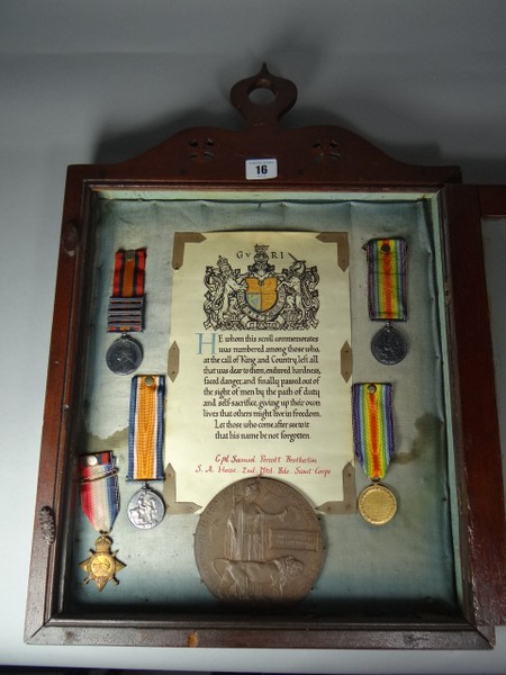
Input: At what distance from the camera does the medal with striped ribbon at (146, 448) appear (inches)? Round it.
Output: Approx. 28 in
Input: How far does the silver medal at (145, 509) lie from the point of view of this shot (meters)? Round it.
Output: Approx. 0.70 m
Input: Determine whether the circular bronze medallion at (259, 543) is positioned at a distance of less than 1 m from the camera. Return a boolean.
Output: True
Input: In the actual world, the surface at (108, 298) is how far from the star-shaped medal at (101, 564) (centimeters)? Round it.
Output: Approx. 25 cm
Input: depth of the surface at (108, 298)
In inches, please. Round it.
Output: Approx. 30 in
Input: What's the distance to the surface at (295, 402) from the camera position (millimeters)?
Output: Approx. 722 mm
